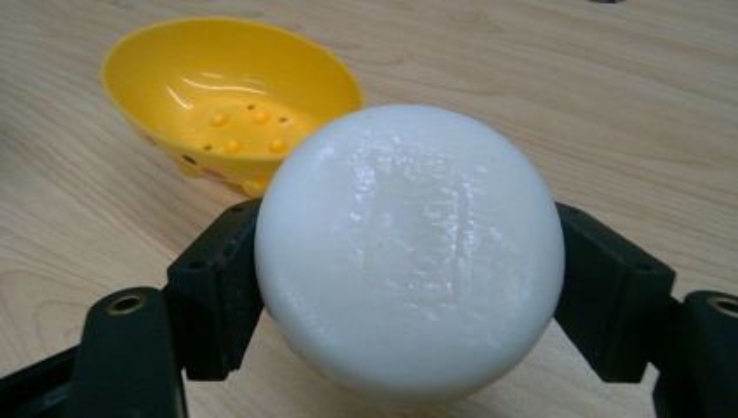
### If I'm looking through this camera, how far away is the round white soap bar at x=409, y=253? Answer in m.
0.072

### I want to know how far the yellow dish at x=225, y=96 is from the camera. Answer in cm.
19.5

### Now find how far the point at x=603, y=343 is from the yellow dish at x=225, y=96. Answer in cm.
19.0

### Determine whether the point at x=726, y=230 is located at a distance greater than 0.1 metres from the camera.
Yes.

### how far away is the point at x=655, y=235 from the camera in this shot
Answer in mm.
174

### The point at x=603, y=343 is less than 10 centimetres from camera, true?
Yes.

